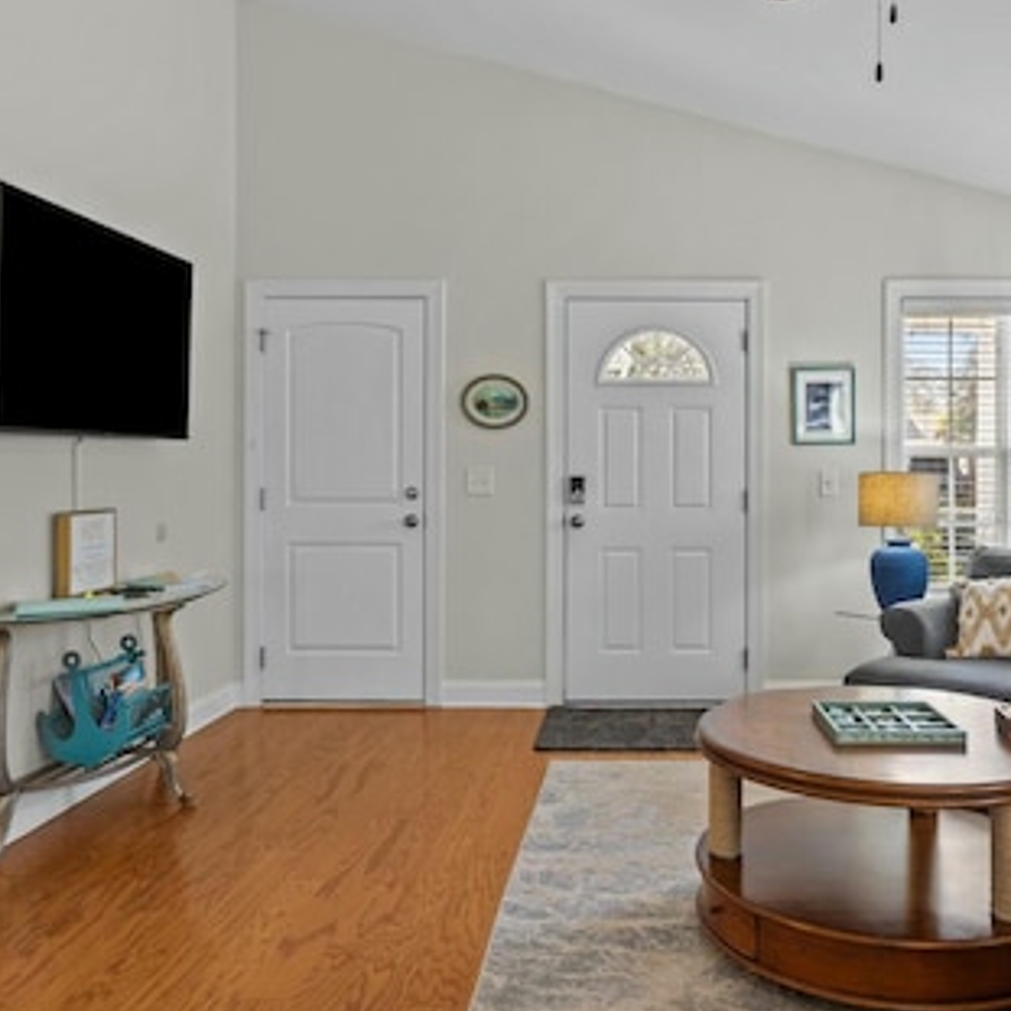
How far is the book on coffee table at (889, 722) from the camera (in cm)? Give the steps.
Endpoints: (815, 723), (958, 726)
Physical span ≈ 36.0 cm
Apparent span = √((958 − 815)² + (726 − 723)²) = 143 px
Focal length ≈ 1000 px
Distance = focal length × physical span ÷ apparent span = 1000 × 36.0 ÷ 143 = 251.7 cm
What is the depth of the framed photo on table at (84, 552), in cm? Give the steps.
Endpoints: (83, 509), (83, 596)
Physical span ≈ 29.9 cm
Apparent span = 596 − 509 = 87 px
Distance = focal length × physical span ÷ apparent span = 1000 × 29.9 ÷ 87 = 343.7 cm
